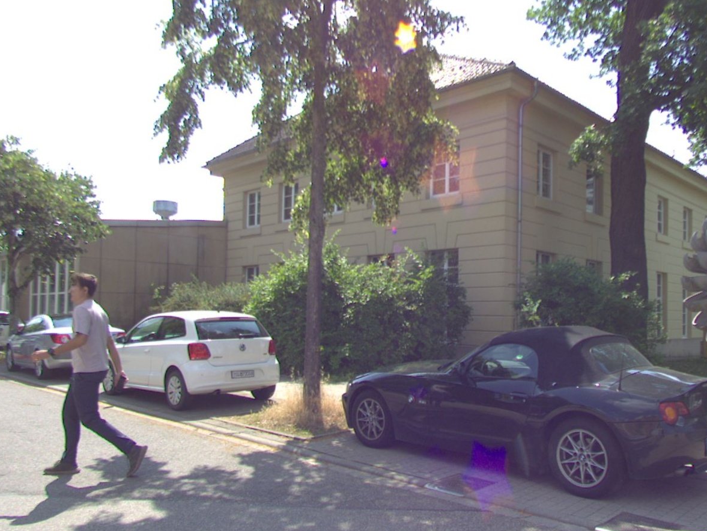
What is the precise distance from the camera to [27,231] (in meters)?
18.0

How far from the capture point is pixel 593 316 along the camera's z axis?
1220 centimetres

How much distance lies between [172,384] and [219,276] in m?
18.1

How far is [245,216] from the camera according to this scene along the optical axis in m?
26.4

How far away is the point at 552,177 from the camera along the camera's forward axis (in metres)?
18.6

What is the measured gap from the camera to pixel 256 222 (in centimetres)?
2589

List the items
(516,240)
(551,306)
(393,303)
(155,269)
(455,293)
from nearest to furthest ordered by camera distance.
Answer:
(551,306), (393,303), (455,293), (516,240), (155,269)

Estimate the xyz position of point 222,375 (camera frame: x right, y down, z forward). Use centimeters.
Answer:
(-190, 156, 883)

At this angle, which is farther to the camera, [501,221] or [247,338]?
[501,221]

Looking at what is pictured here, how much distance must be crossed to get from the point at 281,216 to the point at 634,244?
44.2 feet

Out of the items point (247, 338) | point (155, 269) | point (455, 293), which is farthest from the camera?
point (155, 269)

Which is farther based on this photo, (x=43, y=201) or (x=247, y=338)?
(x=43, y=201)

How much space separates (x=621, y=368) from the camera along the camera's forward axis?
4728 millimetres

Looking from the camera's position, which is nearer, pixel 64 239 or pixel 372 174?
pixel 372 174

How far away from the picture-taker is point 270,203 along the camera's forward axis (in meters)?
24.6

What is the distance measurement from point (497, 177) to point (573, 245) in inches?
171

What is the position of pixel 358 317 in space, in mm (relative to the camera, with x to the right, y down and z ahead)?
(137, 1132, 13446)

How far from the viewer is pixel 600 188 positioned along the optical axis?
20732 millimetres

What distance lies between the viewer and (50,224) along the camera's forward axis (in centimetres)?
1772

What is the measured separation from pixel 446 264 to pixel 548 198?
3960 millimetres

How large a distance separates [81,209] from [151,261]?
5.70 m

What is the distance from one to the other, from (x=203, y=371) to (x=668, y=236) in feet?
74.9

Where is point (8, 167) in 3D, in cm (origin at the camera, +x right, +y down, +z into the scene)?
(-929, -255, 1716)
